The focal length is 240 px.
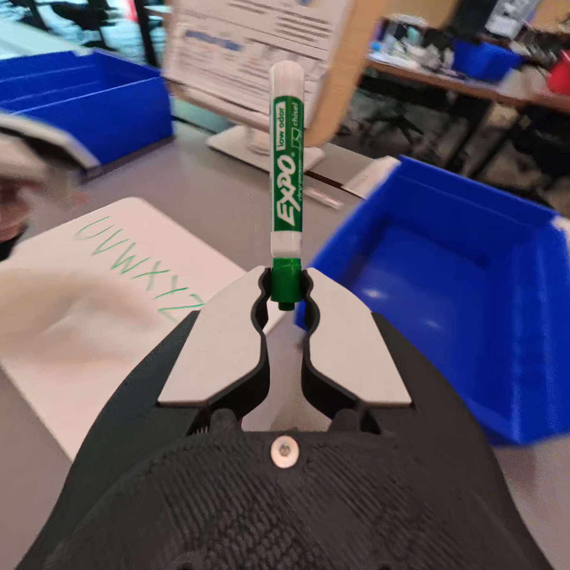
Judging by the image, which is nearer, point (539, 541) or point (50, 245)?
point (539, 541)

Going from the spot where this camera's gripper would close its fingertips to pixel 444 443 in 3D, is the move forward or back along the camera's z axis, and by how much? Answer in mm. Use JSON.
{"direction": "back", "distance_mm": 90}

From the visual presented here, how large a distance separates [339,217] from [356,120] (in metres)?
2.967

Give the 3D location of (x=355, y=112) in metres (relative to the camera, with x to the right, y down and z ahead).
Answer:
(0.842, -2.063, 2.857)

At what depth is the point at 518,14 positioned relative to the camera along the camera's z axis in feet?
5.097

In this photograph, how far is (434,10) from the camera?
1.109 meters

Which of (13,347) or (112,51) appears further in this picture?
(112,51)

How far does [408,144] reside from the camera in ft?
7.960

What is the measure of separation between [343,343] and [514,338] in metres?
0.269

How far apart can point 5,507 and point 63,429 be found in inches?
1.94

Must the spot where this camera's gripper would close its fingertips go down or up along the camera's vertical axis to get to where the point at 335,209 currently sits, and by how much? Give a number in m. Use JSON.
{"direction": "up", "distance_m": 0.127}

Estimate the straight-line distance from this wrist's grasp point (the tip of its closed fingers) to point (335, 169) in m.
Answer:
0.457

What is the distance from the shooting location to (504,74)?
1224 millimetres

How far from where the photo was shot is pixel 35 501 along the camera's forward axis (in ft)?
0.567

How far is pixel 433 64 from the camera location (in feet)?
4.195

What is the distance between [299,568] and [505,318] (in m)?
0.340

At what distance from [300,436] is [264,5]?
1.694ft

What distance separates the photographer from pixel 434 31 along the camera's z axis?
1.253 m

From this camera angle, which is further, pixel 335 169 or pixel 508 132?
pixel 508 132

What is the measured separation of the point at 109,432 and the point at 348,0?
0.483 metres

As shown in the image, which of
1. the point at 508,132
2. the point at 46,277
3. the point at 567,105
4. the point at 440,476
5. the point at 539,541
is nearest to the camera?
the point at 440,476

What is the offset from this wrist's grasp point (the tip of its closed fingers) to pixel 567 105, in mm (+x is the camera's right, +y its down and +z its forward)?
(1201, -757, 872)

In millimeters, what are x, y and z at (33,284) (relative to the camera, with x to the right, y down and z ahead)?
(-287, -1, 273)

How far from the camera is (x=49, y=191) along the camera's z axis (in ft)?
0.639

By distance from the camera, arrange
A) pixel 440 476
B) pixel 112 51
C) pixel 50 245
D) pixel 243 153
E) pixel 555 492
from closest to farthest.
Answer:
pixel 440 476 → pixel 555 492 → pixel 50 245 → pixel 243 153 → pixel 112 51

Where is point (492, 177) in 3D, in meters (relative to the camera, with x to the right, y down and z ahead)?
(1.956, -1.015, 2.249)

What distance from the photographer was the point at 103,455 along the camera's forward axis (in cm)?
5.2
